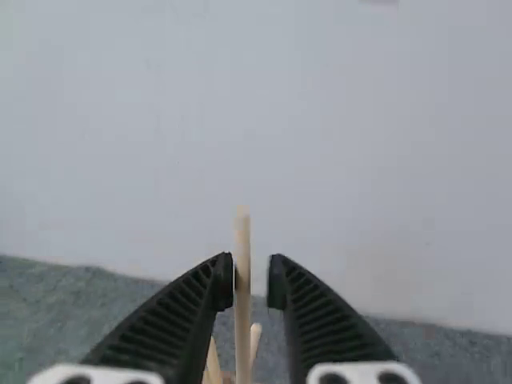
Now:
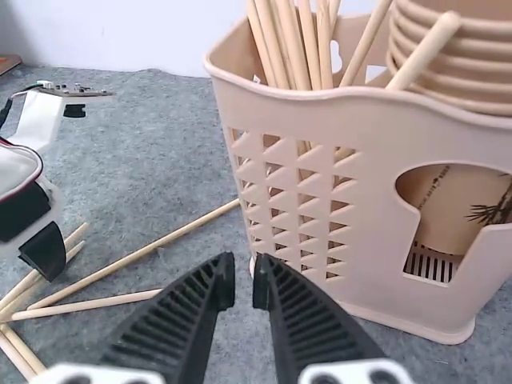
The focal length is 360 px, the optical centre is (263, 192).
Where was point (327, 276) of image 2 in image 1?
out of view
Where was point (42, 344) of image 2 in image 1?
out of view
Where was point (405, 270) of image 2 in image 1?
out of view
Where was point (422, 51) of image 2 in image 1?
out of view
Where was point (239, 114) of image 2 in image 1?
out of view
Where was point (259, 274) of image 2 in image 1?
on the gripper
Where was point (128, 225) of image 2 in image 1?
out of view
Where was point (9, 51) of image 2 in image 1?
out of view
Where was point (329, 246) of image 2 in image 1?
out of view
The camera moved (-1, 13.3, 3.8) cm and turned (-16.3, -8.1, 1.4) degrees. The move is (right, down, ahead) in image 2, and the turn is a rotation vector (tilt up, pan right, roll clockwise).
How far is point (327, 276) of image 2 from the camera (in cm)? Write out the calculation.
Match in image 1: out of view, so can't triangulate
Depth by eye ≈ 23.2 cm
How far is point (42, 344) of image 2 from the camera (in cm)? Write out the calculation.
Match in image 1: out of view, so can't triangulate
Depth by eye ≈ 23.4 cm
